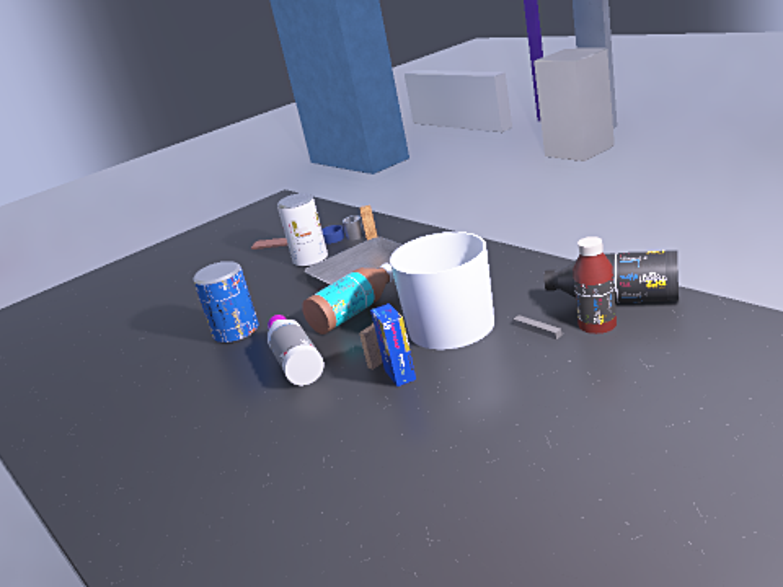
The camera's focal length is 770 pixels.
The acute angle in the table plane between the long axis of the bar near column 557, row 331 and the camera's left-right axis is 50 degrees.
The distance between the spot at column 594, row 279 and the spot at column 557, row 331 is 8.9 centimeters.
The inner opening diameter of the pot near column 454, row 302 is 12.8 centimeters.
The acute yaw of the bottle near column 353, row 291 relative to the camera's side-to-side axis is 46 degrees.
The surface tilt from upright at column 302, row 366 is 0 degrees.
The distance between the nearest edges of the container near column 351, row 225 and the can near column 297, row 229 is 6.2 centimeters.
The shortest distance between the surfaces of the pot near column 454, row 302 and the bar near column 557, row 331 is 2.9 centimeters.
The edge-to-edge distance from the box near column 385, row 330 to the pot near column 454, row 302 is 4.2 centimeters.
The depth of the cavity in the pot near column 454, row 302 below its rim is 11.5 centimeters.
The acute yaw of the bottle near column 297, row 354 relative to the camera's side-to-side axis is 68 degrees.
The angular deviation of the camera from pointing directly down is 64 degrees.
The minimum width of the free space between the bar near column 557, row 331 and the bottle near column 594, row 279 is 2.8 centimeters.
